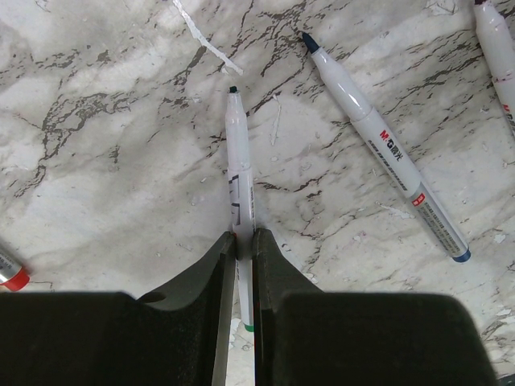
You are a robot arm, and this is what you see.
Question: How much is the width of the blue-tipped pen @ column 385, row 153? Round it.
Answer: 1 cm

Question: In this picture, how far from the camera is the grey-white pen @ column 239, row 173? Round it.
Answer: 13 cm

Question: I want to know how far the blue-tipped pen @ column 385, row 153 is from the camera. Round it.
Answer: 12 cm

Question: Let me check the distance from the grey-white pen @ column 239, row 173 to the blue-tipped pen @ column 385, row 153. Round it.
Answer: 6 cm

